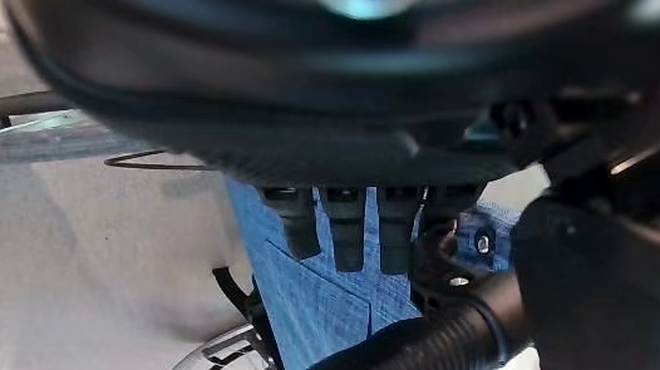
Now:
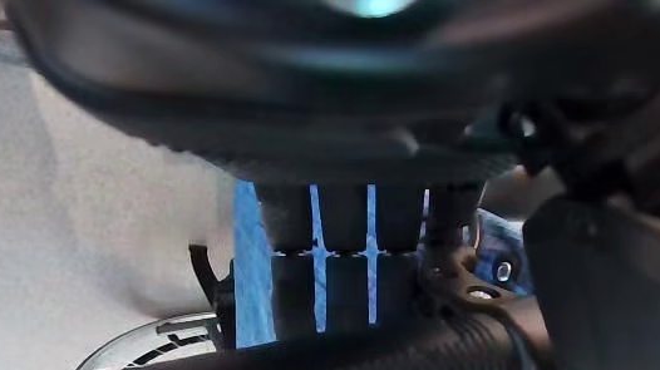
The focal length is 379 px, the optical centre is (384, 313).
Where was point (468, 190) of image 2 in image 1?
on the gripper
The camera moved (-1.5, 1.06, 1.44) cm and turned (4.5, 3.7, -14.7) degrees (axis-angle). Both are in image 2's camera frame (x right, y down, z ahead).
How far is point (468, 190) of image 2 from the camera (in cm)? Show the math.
Match in image 1: it moves with the camera, so can't triangulate
Depth ≈ 11.8 cm
